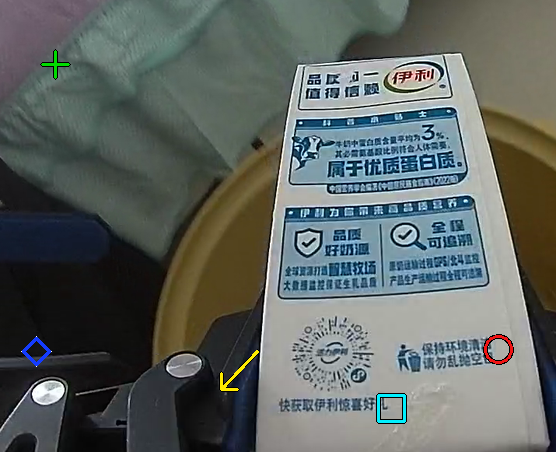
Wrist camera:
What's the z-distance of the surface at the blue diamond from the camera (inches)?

11.6in

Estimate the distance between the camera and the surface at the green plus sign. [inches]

13.5in

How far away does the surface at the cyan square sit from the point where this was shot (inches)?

3.1in

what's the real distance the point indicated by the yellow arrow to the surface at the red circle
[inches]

2.0in

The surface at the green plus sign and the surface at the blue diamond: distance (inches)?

8.5in

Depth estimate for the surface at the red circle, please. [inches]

3.1in

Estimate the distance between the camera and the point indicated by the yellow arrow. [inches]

3.3in

